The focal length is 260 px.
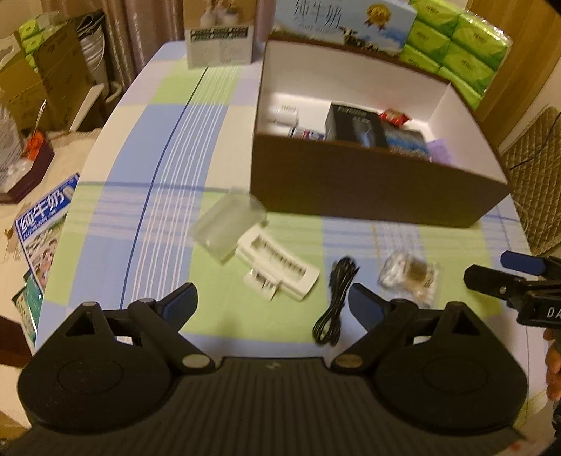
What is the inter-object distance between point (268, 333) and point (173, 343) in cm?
19.1

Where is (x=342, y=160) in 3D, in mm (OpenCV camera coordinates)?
(62, -57, 225)

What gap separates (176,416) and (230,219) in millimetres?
242

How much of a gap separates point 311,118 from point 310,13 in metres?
0.240

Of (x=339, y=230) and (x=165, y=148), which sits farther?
(x=165, y=148)

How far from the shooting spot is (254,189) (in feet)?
0.889

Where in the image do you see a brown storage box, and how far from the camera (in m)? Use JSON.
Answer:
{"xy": [368, 182], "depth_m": 0.251}

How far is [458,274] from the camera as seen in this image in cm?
29.2

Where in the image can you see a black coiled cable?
(336,294)

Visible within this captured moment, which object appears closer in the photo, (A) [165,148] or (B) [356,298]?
(B) [356,298]

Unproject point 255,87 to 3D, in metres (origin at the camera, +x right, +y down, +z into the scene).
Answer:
(-0.033, -0.245, 0.428)

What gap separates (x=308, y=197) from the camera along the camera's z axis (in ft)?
0.917

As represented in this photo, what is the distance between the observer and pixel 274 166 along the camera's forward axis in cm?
23.8

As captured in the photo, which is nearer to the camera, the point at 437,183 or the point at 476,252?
the point at 437,183

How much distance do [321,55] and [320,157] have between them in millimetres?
241

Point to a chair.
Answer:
[533,161]

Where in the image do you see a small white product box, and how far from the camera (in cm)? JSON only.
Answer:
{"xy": [219, 42], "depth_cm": 40.5}

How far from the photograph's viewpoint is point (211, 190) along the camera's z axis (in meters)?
0.316

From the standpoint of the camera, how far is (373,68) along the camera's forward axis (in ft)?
1.169

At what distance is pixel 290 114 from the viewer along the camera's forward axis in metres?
0.365

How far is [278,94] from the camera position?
419mm
